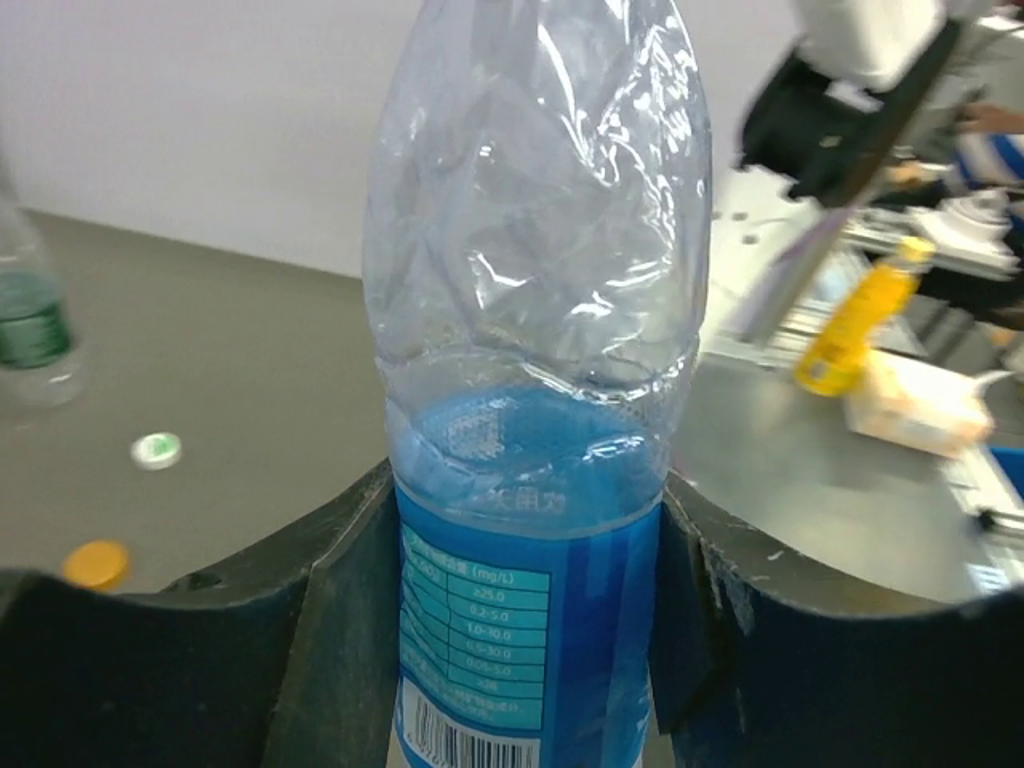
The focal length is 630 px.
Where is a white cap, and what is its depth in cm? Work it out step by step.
Position in the image: (154, 452)
Edges: (132, 451), (181, 451)
Size in the image = 181 - 132 = 49 px
True size ≈ 4.0 cm
Distance from the camera = focal length · true size / size in the image = 630 · 4.0 / 49 = 51.4 cm
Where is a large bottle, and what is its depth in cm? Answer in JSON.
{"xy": [538, 208], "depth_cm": 8.9}
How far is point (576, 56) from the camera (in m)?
0.089
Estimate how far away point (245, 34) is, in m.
0.650
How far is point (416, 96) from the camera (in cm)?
9.5
